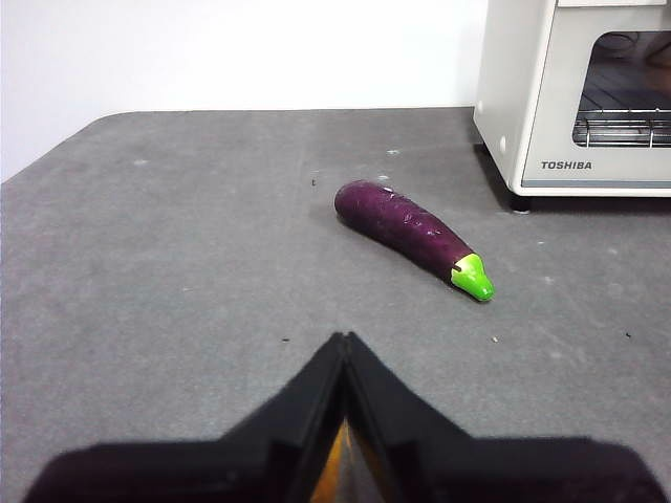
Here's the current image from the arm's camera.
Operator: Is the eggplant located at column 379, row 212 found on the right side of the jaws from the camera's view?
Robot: yes
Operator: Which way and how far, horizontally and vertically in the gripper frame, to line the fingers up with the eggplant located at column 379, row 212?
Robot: right by 27 mm, then down by 32 mm
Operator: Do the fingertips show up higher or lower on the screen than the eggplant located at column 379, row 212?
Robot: lower
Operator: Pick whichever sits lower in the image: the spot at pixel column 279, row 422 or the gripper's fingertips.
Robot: the spot at pixel column 279, row 422
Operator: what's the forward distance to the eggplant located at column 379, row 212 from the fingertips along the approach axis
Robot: 264 mm
